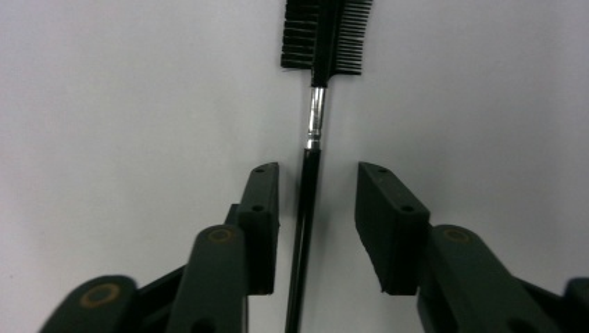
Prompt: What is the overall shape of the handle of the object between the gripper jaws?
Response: Long, thin and straight

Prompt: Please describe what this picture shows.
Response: A slender black tool with a brush and comb head and a silver-coloured band lies on a pale surface between the two open jaws of a dark gripper.

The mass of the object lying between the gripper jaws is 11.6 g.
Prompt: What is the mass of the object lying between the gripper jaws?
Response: The mass of the object is 11.6 g.

Prompt: Tell me the distance from the camera to the spot at (129, 222). I need it in meters. Answer in a sentence.
Response: The z-distance from the camera to the spot at (129, 222) is 0.122 m.

Prompt: Does the camera see the thin black brush at (306, 208) from a shorter distance than the spot at (268, 211)?
Response: No

